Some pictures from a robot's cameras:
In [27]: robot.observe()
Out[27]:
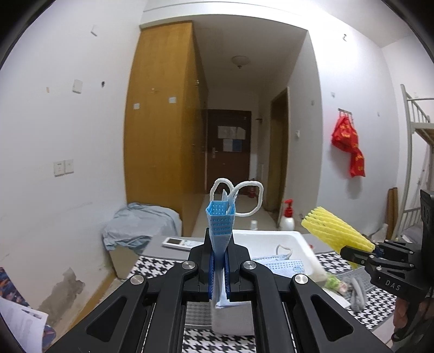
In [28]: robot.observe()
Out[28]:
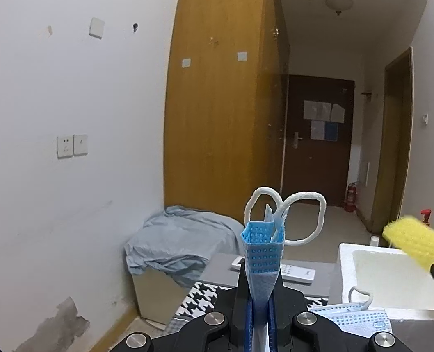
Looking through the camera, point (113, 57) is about 1.1 m away.
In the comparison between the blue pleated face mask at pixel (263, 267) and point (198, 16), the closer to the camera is the blue pleated face mask at pixel (263, 267).
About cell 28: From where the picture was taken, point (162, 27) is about 1.4 m away.
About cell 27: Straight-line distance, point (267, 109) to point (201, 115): 1.3 m.
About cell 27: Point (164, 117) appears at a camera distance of 1.3 m.
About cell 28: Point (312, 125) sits 3.7 m from the camera.
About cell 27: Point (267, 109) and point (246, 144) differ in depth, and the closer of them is point (267, 109).
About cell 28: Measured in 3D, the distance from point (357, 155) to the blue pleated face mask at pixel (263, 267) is 4.0 m.
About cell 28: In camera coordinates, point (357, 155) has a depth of 3.5 m.
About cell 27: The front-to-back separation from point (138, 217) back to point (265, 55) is 0.5 m.
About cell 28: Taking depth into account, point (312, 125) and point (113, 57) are 3.3 m apart.
